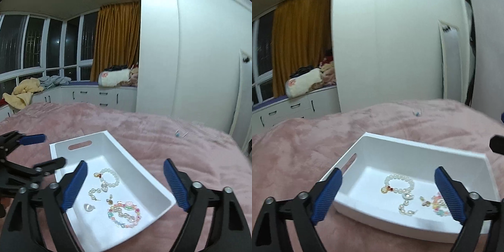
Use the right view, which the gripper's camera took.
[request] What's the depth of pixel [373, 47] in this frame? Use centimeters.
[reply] That's 103.8 cm.
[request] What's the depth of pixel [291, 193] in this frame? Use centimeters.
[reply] That's 23.7 cm.
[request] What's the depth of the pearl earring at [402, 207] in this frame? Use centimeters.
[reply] That's 23.2 cm.
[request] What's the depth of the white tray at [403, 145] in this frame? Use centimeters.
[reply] That's 27.5 cm.
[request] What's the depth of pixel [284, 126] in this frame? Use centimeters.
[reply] That's 47.8 cm.
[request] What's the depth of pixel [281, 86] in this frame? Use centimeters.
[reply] That's 153.8 cm.
